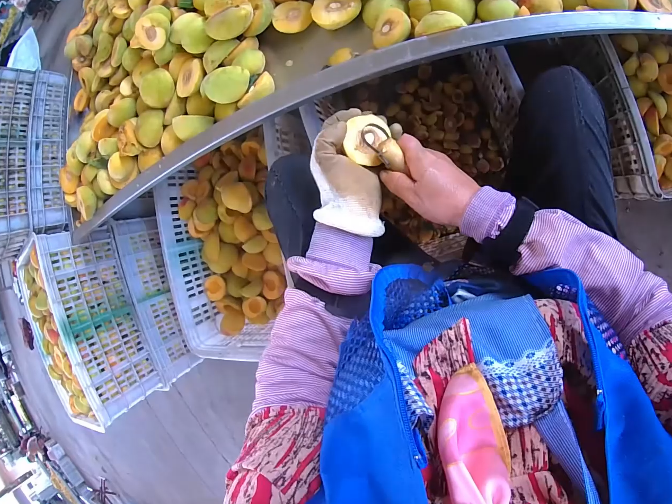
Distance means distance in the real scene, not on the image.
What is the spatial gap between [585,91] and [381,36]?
0.785ft

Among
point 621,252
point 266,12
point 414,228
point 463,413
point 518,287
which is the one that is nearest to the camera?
point 463,413

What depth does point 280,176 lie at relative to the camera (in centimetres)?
36.0

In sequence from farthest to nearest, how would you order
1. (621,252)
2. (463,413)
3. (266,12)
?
1. (266,12)
2. (621,252)
3. (463,413)

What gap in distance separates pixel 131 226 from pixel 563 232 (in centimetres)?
102.6

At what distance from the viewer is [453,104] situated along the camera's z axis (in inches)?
25.87

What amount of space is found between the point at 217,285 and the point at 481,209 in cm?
68.9

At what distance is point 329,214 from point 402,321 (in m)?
0.129

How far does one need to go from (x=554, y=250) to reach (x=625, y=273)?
77 millimetres

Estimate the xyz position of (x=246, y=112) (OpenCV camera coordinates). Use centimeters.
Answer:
(-11.6, -17.0, 36.7)

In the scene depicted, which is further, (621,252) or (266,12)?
(266,12)

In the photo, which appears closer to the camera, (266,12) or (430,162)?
(430,162)

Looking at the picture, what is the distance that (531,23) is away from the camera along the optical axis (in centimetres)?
23.9

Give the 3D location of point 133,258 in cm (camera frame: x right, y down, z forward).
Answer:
(-59.4, 2.0, 81.4)

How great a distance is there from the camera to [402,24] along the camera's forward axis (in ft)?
0.953

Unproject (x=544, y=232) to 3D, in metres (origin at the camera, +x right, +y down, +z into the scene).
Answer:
(0.173, -0.017, 0.232)

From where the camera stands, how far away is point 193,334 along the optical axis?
2.439 feet

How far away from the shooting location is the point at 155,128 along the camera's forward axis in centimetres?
43.5

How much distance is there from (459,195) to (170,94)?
44.4 cm

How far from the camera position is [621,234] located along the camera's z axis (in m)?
0.586

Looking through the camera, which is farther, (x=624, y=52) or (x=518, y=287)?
(x=624, y=52)

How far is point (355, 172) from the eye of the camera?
320mm

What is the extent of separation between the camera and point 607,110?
1.395 feet
